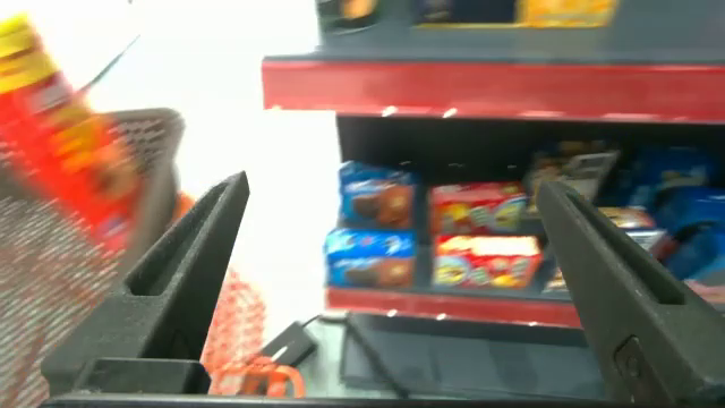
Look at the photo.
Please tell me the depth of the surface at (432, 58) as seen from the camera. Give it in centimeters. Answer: 30.3
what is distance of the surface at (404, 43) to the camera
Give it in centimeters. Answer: 32.0
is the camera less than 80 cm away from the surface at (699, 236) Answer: Yes
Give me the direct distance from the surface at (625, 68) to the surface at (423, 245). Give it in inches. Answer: 16.3
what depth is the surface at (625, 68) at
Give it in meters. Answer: 0.289
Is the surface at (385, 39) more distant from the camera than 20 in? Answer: No
